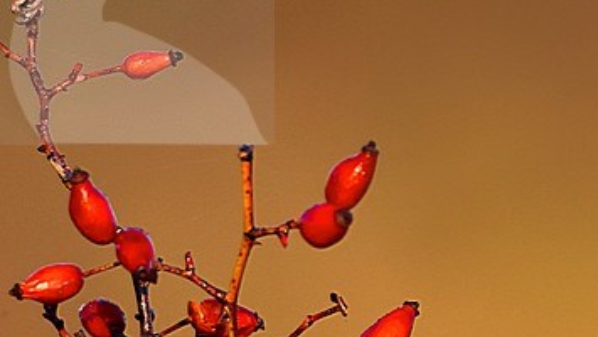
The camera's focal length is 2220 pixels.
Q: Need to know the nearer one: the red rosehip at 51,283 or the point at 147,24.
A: The red rosehip at 51,283.
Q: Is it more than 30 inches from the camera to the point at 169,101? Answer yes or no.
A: Yes.
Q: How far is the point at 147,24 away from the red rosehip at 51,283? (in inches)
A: Approx. 14.2 inches.
